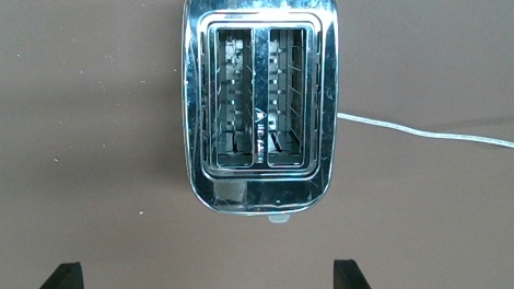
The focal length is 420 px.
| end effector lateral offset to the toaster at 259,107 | Right: 36 mm. |
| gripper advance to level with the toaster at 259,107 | 268 mm. |
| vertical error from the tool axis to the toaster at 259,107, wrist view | Up: 36 mm. |
